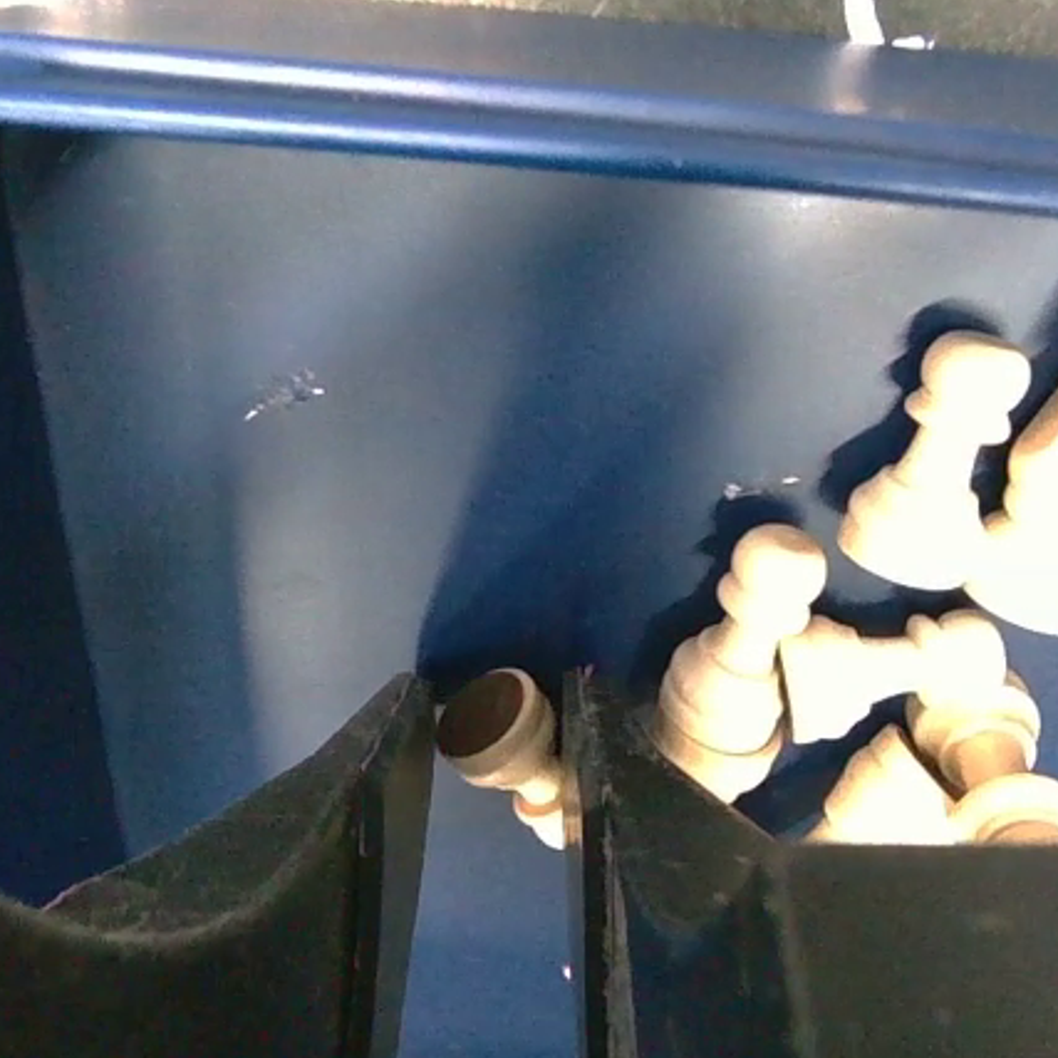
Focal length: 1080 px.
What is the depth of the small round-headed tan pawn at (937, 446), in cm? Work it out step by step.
True size ≈ 2.9 cm
Edges: (897, 583), (972, 332)
Size in pixels = √((972 − 897)² + (583 − 332)²) = 262 px
Depth = focal length × true size ÷ size in pixels = 1080 × 2.9 ÷ 262 = 12.0 cm
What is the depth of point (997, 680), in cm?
13.9
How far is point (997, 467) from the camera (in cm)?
12.4
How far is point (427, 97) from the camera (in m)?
0.06
